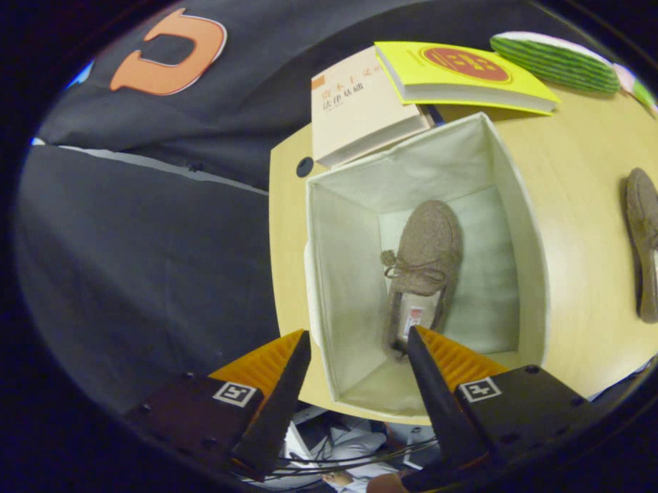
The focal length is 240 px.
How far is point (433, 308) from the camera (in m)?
0.286
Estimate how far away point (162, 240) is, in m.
0.578
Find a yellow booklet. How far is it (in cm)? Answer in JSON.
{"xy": [471, 81], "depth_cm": 19.6}
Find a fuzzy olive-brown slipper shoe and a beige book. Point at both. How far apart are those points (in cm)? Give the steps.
Fuzzy olive-brown slipper shoe: pixel (423, 268), depth ≈ 28.3 cm
Beige book: pixel (363, 120), depth ≈ 28.1 cm
Offset across the image ≈ 23.9 cm
Depth offset = 28.3 − 28.1 = 0.2 cm
Straight-line distance = √(offset across the image² + depth offset²) = √(23.9² + 0.2²) = 23.9 cm
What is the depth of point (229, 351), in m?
0.758
